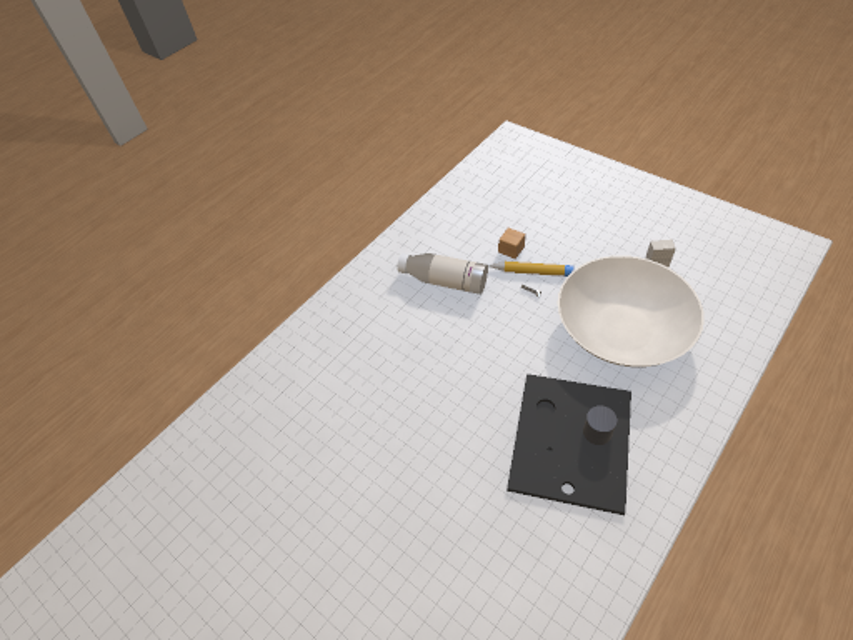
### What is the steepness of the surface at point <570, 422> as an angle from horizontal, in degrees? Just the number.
0

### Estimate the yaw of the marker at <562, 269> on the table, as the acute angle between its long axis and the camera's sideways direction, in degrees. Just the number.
9

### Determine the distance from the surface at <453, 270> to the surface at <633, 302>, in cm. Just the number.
26.3

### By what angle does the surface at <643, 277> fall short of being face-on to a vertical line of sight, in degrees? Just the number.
52

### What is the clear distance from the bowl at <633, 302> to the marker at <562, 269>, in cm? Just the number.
3.5

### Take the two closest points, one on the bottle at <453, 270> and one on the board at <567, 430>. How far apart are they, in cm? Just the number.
14.7

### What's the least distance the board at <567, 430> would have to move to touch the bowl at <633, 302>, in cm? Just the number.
3.1

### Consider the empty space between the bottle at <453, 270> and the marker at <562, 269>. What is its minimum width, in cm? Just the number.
1.9

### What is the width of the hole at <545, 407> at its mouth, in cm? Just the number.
2.4

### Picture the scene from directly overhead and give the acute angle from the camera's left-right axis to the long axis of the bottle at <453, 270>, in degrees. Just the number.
19

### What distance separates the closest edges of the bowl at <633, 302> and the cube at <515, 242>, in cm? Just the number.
10.5

